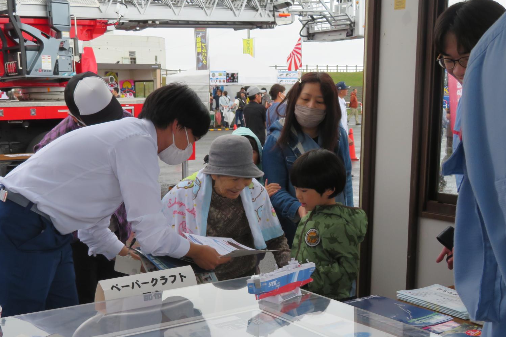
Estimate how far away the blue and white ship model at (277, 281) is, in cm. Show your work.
Endpoints: (248, 292), (315, 264)
Actual span ≈ 20.1 cm
Apparent span = √((315 - 248)² + (292 - 264)²) = 73 px
Focal length ≈ 610 px
Distance from the camera = focal length · actual span / apparent span = 610 · 20.1 / 73 = 168.0 cm
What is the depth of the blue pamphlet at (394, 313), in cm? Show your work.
Endpoints: (346, 302), (452, 318)
Actual span ≈ 33.0 cm
Apparent span = √((452 - 346)² + (318 - 302)²) = 107 px
Distance from the camera = focal length · actual span / apparent span = 610 · 33.0 / 107 = 188.1 cm
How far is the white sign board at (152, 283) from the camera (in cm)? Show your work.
Endpoints: (96, 291), (195, 275)
Actual span ≈ 28.1 cm
Apparent span = √((195 - 96)² + (291 - 275)²) = 100 px
Distance from the camera = focal length · actual span / apparent span = 610 · 28.1 / 100 = 171.4 cm
